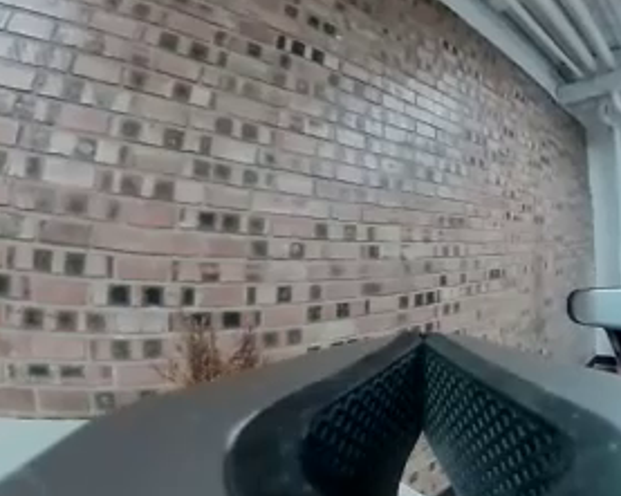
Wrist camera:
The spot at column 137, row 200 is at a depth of 779 millimeters.
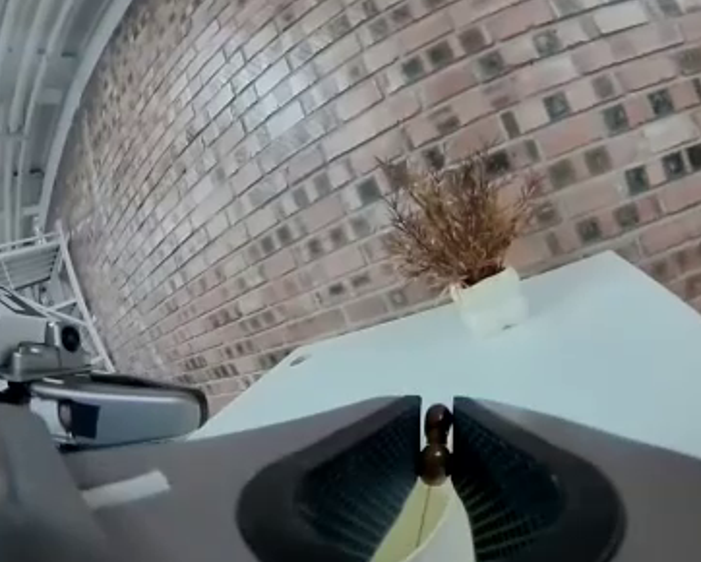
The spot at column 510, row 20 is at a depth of 361 millimeters.
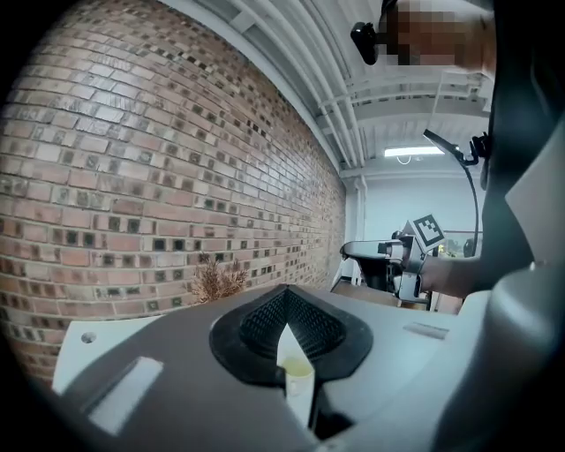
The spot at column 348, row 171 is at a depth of 2532 millimeters.
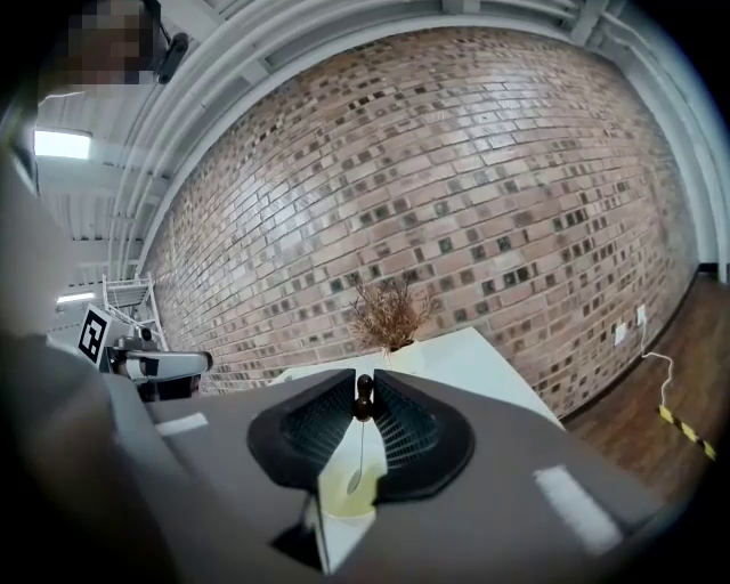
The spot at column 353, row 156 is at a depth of 569 millimeters.
